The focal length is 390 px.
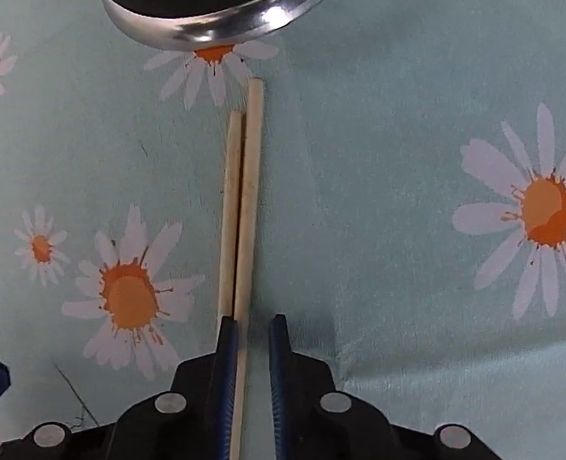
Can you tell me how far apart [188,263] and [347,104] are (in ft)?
0.256

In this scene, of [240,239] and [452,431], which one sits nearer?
[452,431]

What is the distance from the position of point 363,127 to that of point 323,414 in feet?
0.287

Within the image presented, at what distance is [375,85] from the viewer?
0.121 meters

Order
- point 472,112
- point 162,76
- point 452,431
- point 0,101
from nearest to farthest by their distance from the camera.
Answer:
point 452,431 < point 472,112 < point 162,76 < point 0,101

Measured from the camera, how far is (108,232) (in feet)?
0.471

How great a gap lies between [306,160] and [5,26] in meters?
0.193

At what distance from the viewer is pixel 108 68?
0.142m

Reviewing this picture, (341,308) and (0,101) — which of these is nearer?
(341,308)

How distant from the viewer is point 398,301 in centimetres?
12.2

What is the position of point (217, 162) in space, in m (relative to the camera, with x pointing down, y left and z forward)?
(-0.024, 0.023, 0.133)

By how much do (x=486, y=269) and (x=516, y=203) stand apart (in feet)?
0.078

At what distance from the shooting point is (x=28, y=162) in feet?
0.503

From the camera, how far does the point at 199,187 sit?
0.135 meters

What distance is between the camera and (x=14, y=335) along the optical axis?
6.28 inches

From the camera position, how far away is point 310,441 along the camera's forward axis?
7.2 centimetres

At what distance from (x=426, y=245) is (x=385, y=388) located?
50mm

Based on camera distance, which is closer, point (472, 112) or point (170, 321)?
point (472, 112)

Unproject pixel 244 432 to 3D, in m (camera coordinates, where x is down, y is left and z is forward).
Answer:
(0.077, 0.013, 0.134)

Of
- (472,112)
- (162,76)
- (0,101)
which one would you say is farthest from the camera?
(0,101)

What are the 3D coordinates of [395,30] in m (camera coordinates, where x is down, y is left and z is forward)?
(-0.068, -0.040, 0.118)

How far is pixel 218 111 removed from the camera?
5.22 inches

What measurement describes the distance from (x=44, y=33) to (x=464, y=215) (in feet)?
0.668
